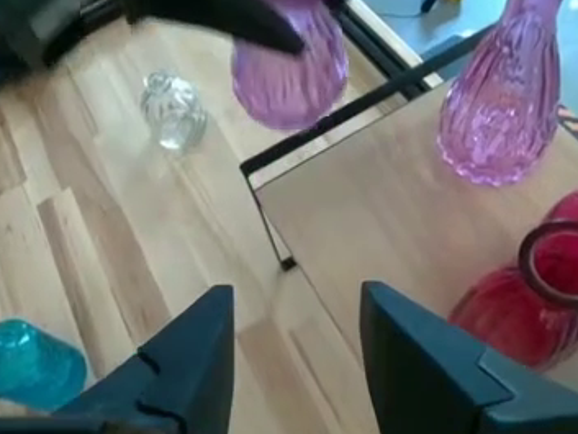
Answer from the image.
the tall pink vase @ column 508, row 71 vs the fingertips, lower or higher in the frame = higher
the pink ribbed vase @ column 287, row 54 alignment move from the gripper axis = right by 6 mm, then up by 39 mm
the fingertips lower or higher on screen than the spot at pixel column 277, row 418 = higher
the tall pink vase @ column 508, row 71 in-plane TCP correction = right by 126 mm, then up by 28 mm
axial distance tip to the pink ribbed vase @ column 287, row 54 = 138 mm
